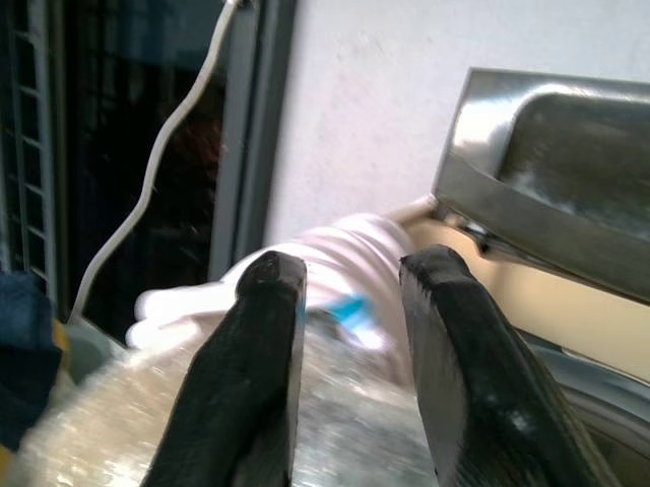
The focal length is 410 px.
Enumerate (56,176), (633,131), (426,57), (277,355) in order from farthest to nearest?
(56,176), (426,57), (633,131), (277,355)

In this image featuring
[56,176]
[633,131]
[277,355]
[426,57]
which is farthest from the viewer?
[56,176]

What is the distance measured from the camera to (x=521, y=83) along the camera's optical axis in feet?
1.370

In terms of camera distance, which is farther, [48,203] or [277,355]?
[48,203]

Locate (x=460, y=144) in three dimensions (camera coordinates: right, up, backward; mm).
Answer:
(147, 98, -443)

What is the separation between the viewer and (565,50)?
492 millimetres

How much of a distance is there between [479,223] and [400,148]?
9.85 inches

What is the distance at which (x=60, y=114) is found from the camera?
1240mm

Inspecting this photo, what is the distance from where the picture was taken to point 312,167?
2.450ft

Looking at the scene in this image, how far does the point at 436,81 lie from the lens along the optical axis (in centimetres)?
59.4

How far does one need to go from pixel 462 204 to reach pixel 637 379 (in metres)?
0.226

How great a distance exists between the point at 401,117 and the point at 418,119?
0.029 m

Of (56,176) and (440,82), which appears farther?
(56,176)

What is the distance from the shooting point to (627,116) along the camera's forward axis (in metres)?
0.372

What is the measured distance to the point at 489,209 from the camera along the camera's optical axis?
42.6 cm

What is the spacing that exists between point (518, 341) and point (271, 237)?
2.485ft

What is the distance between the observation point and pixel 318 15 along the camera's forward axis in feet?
2.188

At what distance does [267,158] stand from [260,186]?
5.2 cm

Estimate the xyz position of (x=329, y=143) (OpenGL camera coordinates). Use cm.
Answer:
(0.9, 16.1, -71.8)

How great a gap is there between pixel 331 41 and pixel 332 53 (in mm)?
19

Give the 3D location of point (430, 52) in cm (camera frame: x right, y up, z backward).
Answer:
(14.9, 26.0, -58.1)

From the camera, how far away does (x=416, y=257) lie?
3.82 inches

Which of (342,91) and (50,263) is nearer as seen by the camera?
(342,91)
